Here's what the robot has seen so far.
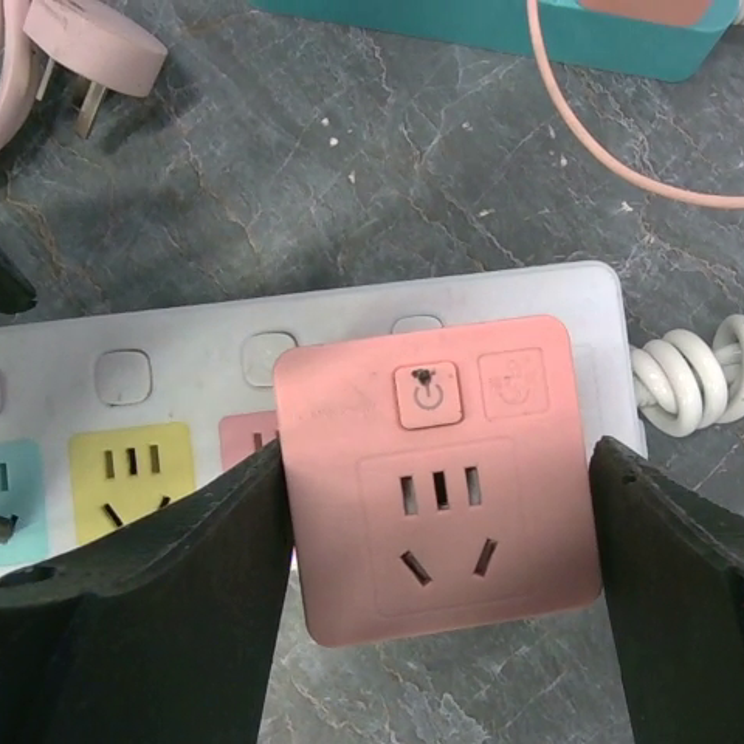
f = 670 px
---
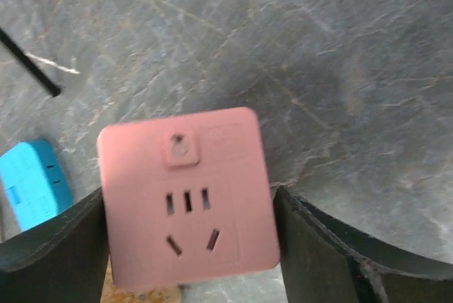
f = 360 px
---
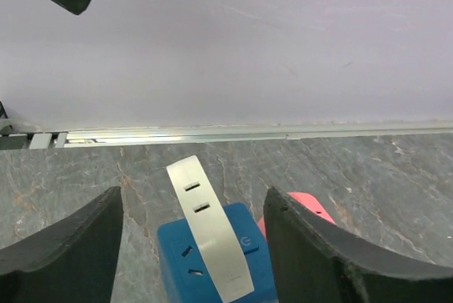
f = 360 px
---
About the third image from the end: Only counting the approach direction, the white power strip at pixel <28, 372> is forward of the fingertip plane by four centimetres.
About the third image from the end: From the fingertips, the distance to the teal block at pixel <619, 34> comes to fifteen centimetres.
